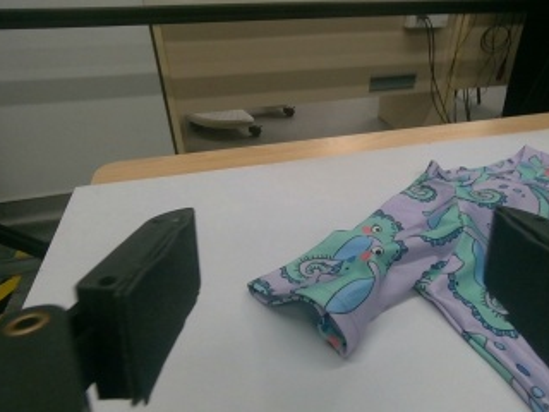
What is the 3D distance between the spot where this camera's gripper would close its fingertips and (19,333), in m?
0.08

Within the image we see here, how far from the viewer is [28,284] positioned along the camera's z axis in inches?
45.58

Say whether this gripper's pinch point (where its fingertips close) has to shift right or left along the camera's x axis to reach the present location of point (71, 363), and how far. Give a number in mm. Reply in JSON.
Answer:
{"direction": "left", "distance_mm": 47}

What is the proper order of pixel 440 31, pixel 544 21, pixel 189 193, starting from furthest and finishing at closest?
pixel 440 31, pixel 544 21, pixel 189 193

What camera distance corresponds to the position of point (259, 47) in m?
1.32

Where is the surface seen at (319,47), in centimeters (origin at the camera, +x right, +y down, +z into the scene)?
(17.0, -58.6, 136.4)

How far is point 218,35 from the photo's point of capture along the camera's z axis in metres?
1.27

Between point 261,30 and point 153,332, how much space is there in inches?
54.06

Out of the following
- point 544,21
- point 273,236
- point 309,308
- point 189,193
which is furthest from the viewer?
point 544,21

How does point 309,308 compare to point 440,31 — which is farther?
point 440,31

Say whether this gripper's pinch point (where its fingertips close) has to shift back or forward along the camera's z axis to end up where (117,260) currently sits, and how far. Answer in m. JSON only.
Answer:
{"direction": "back", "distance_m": 0.039}

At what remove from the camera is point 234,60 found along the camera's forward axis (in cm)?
133.4

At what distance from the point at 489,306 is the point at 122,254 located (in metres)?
0.24

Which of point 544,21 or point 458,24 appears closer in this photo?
point 544,21

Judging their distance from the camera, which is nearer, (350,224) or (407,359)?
(407,359)

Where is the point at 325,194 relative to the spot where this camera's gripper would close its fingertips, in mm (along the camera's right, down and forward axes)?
(31, -18, 251)

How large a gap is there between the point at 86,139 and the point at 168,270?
4.635 ft

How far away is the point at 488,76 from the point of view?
1.57 m

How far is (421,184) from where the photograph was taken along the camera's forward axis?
1.190 feet

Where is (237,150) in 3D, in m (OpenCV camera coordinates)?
(-0.048, -0.074, 0.498)

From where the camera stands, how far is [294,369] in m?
0.21

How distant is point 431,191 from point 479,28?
4.797 feet

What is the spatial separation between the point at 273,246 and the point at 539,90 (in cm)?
149.4

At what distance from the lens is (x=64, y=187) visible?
1401mm

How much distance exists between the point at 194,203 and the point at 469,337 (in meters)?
0.25

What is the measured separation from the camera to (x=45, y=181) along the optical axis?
1.37 metres

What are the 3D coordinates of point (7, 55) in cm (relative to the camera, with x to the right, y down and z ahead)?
(-78.0, -44.1, 115.3)
